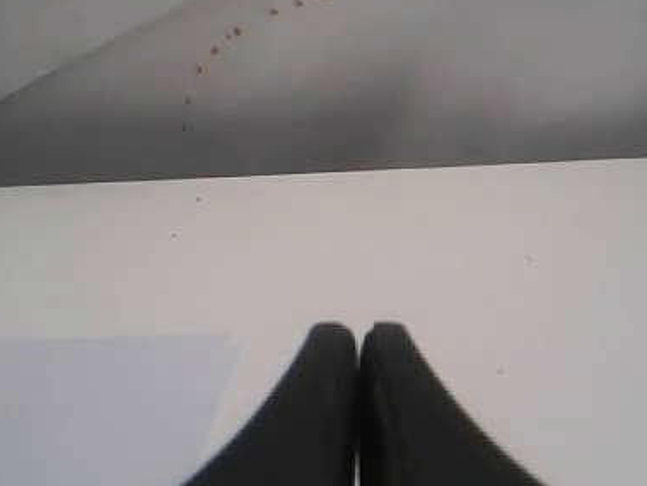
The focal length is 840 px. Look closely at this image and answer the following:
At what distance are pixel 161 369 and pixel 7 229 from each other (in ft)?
0.788

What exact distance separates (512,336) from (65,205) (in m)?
0.391

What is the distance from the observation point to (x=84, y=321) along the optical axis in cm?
57.0

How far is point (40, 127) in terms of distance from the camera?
2.581ft

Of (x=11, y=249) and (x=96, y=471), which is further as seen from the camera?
(x=11, y=249)

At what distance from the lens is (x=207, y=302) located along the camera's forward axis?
56.8 cm

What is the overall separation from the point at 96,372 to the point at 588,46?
0.433 m

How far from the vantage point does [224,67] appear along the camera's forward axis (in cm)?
71.3

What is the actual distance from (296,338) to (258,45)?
11.11 inches

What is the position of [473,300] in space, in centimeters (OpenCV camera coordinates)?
(9.4, 3.6, 52.8)

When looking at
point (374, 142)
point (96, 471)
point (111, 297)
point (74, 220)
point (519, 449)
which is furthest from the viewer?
point (374, 142)

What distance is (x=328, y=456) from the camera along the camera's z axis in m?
0.081

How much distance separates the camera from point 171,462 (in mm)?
460

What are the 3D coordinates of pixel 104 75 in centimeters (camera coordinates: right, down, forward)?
(-19.1, -14.7, 73.7)

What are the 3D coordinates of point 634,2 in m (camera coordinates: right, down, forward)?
(0.233, -0.180, 0.619)

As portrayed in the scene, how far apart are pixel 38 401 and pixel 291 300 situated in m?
0.163

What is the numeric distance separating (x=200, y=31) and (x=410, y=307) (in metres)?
0.312

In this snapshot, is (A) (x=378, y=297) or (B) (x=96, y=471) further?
(A) (x=378, y=297)

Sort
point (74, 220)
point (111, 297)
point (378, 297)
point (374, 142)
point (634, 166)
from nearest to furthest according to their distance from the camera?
point (378, 297) → point (111, 297) → point (634, 166) → point (74, 220) → point (374, 142)

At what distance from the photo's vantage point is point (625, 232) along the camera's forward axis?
56.3 centimetres

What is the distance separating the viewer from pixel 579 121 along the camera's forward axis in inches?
27.11

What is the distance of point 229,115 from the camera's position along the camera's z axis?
74.2 centimetres

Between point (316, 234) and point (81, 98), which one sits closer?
point (316, 234)
